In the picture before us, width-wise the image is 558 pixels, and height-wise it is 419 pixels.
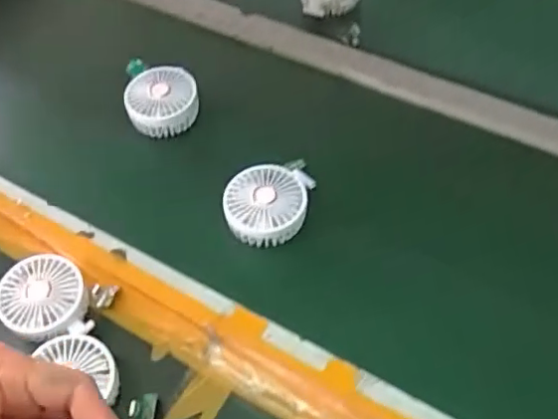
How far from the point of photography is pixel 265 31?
82.8 cm

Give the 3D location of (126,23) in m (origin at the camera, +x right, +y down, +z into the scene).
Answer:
(-0.242, -0.288, 0.955)

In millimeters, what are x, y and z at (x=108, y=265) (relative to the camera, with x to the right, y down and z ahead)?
(-189, 62, 634)

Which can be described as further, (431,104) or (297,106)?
(297,106)

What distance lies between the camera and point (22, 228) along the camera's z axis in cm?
66.1

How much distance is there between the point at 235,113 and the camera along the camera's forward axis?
36.24 inches

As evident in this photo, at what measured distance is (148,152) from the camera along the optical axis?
955 millimetres

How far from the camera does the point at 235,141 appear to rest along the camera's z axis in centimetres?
94.0

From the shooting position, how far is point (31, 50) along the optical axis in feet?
3.496

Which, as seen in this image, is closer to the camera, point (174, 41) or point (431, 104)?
point (431, 104)

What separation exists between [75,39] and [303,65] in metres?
0.450

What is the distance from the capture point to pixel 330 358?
56.1 cm

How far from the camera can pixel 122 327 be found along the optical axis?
0.600 m

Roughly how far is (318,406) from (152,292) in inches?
8.26

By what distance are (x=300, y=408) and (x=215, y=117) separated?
0.525m

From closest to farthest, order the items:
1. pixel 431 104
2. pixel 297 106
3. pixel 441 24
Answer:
1. pixel 431 104
2. pixel 297 106
3. pixel 441 24

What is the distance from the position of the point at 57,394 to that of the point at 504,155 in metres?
0.549

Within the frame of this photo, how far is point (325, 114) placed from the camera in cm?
86.1

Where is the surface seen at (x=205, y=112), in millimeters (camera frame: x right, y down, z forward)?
(-116, -145, 925)

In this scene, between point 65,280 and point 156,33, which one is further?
point 156,33

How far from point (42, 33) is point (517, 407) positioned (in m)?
0.937

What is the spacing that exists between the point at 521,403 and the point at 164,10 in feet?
2.321

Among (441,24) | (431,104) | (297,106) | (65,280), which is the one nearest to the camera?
(65,280)
